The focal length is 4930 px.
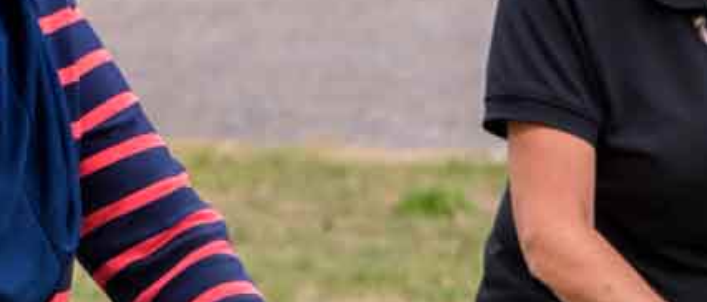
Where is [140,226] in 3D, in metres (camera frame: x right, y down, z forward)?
(-0.24, 0.09, 5.60)

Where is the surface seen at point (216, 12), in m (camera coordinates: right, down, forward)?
(-0.58, -0.59, 20.86)

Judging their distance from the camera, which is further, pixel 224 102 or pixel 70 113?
pixel 224 102

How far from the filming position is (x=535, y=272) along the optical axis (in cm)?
683

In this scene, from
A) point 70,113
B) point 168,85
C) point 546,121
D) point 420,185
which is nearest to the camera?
point 70,113

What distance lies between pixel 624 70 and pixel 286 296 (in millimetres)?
7085

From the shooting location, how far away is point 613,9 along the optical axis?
687 cm

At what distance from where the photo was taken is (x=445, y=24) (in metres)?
20.2

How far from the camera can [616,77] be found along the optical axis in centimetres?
684

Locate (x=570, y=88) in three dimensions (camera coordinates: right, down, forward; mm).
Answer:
(298, -86, 6779)

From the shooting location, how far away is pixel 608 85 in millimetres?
6829

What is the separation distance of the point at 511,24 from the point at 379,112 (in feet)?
36.0

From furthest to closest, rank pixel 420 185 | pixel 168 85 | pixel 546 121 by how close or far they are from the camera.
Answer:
pixel 168 85 → pixel 420 185 → pixel 546 121

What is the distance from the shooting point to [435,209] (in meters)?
15.3

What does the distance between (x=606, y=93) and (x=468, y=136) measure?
10354 millimetres

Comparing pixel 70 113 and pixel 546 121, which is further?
pixel 546 121

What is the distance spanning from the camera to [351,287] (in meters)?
14.1

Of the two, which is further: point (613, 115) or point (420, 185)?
point (420, 185)

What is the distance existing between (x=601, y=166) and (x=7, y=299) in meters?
1.87

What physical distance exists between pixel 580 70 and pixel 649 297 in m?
0.36

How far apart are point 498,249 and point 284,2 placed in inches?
548

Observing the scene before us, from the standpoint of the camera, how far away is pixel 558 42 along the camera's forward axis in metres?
6.82

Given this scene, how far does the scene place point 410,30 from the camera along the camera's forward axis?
20.1 metres
